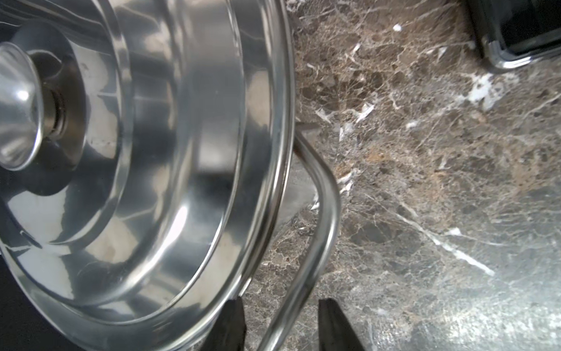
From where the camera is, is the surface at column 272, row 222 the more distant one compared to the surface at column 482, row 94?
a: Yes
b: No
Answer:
b
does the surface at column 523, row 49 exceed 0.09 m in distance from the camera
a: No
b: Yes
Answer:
b
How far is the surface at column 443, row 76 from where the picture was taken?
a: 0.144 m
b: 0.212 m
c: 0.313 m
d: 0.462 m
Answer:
b
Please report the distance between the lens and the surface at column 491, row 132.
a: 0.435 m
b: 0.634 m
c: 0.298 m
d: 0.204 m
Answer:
d
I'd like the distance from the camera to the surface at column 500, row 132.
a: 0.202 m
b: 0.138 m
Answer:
a
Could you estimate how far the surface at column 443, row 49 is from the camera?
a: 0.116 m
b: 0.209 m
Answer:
b
